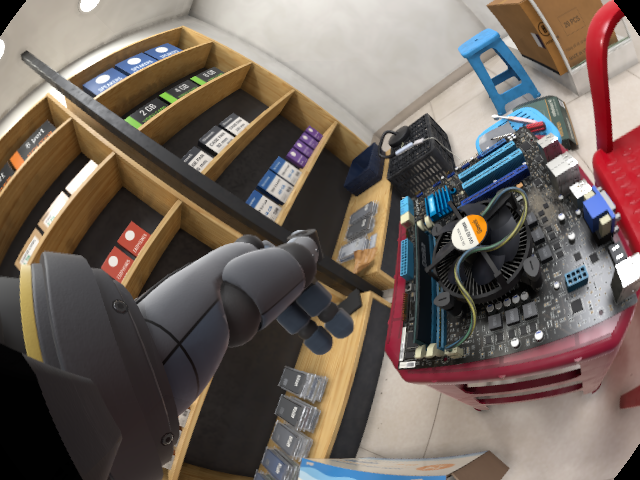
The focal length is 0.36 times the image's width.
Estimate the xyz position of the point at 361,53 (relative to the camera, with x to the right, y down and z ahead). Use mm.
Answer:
(342, -1536, 1422)

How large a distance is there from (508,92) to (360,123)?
1.477 m

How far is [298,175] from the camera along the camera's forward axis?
105.5 cm

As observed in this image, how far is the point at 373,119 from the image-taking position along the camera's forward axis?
1.917m

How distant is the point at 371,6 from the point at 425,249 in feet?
6.498

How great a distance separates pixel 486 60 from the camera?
3.445ft

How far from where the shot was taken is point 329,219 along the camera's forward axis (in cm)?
128.0

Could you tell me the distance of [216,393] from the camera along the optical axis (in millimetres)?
663

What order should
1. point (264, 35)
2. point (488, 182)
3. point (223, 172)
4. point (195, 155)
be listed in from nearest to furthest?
point (488, 182)
point (195, 155)
point (223, 172)
point (264, 35)

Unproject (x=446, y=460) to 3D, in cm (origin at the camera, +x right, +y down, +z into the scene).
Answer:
(27.9, 48.6, 27.7)

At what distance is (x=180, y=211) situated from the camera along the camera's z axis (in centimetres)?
68.6

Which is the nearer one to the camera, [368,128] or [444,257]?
[444,257]

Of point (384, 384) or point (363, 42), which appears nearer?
point (384, 384)

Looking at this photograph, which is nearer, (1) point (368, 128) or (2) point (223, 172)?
(2) point (223, 172)

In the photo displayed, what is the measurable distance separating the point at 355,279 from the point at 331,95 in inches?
70.33

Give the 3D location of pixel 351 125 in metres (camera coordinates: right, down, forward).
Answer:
(0.283, -1.030, 1.867)

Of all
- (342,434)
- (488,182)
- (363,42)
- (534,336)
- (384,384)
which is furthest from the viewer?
(363,42)

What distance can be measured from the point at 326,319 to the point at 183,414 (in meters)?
0.706

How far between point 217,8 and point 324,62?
1252 millimetres

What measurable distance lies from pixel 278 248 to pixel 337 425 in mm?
703

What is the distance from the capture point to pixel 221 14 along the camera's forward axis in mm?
1253

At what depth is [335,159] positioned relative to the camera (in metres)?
1.505

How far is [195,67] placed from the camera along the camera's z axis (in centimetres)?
103.6
